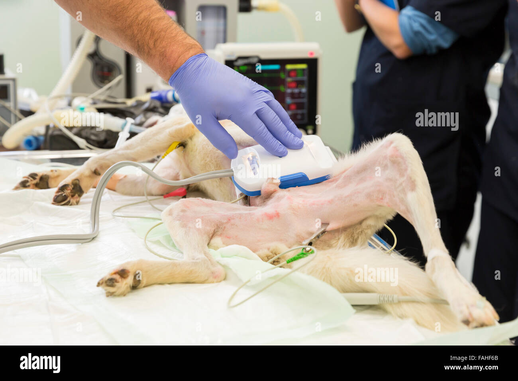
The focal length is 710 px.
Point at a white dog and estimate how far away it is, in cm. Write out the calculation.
Pixel: (287, 219)
Edges: (29, 175), (493, 310)
Span in the image = √((493 - 29)² + (310 - 175)²) = 483 px
Real span ≈ 66.6 cm
Distance from the camera = focal length · real span / span in the image = 710 · 66.6 / 483 = 97.9 cm
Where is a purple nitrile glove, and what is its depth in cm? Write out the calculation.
Pixel: (233, 105)
Edges: (175, 71), (301, 147)
Span in the image = √((301 - 175)² + (147 - 71)²) = 147 px
Real span ≈ 21.4 cm
Distance from the camera = focal length · real span / span in the image = 710 · 21.4 / 147 = 103.4 cm
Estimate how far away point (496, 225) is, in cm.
131.6
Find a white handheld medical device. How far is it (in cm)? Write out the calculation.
Pixel: (283, 167)
Edges: (233, 174), (335, 158)
Span in the image = √((335 - 233)² + (174 - 158)²) = 103 px
Real span ≈ 14.6 cm
Distance from the camera = focal length · real span / span in the image = 710 · 14.6 / 103 = 100.6 cm
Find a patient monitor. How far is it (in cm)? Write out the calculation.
Pixel: (281, 75)
Edges: (217, 44), (318, 101)
Span in the image = √((318 - 217)² + (101 - 44)²) = 116 px
Real span ≈ 24.8 cm
Distance from the camera = focal length · real span / span in the image = 710 · 24.8 / 116 = 151.8 cm
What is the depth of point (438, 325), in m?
0.813
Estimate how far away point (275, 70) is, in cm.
150.2
